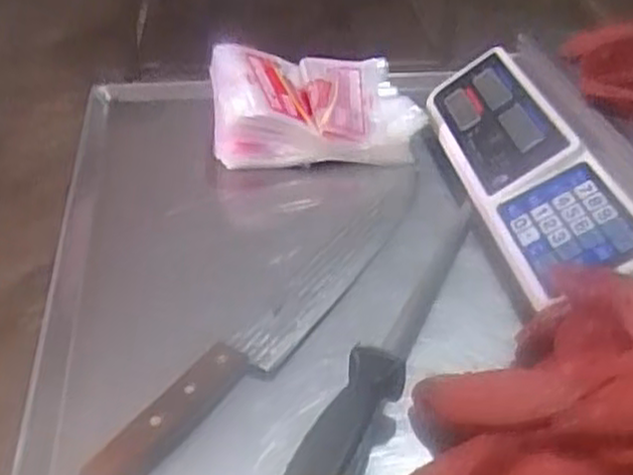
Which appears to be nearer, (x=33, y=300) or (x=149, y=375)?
(x=149, y=375)

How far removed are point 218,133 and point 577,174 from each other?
0.313 metres

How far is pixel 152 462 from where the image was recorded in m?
0.455

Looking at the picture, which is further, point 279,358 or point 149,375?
point 149,375

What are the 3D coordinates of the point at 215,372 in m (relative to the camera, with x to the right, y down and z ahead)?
(-0.066, 0.089, 0.509)

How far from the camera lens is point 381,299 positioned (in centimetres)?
59.6

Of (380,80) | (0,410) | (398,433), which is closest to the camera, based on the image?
(398,433)

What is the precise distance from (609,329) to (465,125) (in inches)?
12.50

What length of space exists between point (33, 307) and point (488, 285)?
4.620 feet

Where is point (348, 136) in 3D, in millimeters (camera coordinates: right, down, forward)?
(31, -96, 735)

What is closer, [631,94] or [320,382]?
[320,382]

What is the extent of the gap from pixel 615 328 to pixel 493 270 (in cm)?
16.0

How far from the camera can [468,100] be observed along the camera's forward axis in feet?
2.543

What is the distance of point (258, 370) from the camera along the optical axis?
20.41 inches

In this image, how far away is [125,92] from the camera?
840mm

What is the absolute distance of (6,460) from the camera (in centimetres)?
149.2

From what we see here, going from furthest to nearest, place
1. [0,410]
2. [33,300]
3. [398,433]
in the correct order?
1. [33,300]
2. [0,410]
3. [398,433]

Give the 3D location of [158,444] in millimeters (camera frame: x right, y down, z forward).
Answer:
(-94, 123, 460)

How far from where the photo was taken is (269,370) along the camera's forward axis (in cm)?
52.3

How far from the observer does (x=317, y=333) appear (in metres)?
0.555

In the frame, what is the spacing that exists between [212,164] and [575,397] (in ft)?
1.342

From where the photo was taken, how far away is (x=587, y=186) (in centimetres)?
60.0

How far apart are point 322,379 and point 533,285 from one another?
0.558 feet
